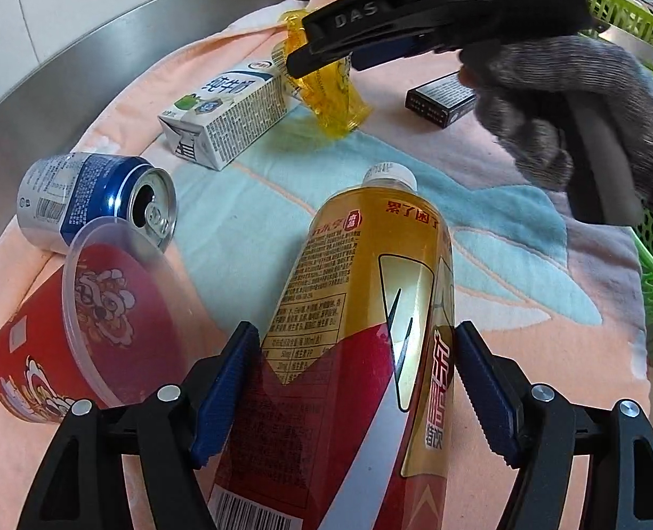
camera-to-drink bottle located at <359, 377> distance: 0.08 metres.
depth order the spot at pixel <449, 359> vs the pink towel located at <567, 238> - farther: The pink towel located at <567, 238>.
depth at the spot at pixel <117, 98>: 0.26 metres.
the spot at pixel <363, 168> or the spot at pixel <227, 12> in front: The spot at pixel <363, 168>.
